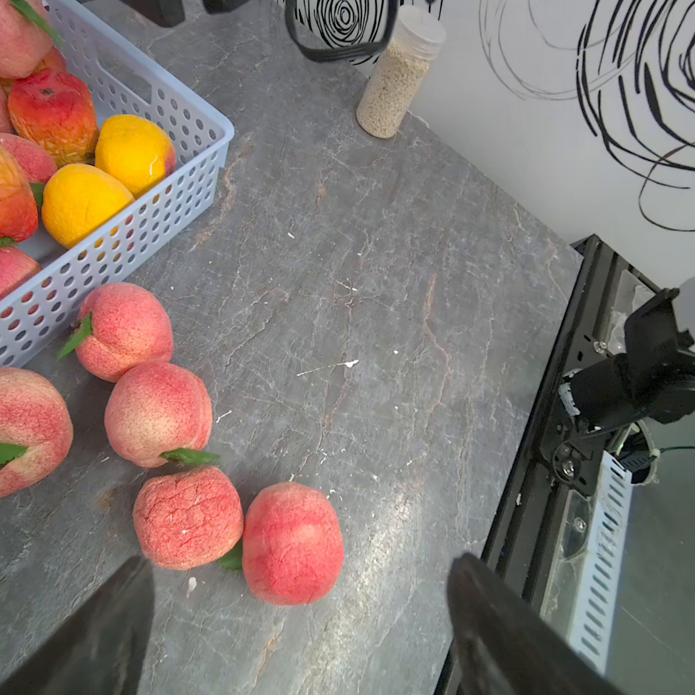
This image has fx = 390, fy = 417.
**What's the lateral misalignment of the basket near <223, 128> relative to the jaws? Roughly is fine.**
Approximately 7 cm to the left.

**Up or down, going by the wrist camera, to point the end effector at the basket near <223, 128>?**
I'd say up.

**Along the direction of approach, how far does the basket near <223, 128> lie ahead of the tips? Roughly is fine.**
Something like 33 cm.

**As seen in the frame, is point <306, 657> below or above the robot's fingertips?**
In the frame, point <306, 657> is below the robot's fingertips.

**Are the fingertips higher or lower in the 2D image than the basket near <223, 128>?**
In the 2D image, the fingertips appear lower than the basket near <223, 128>.

